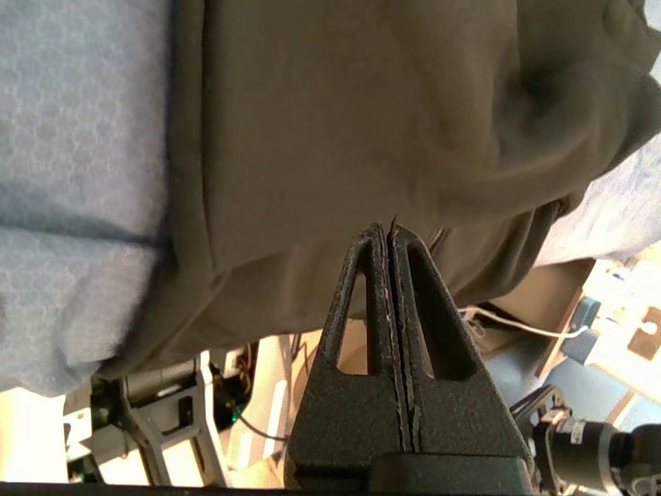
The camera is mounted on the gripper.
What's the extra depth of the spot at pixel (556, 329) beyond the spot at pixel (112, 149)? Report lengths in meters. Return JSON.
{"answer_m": 1.219}
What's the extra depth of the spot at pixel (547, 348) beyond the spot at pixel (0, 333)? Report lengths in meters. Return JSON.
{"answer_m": 1.339}
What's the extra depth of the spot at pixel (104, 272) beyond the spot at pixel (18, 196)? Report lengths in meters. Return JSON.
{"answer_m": 0.028}
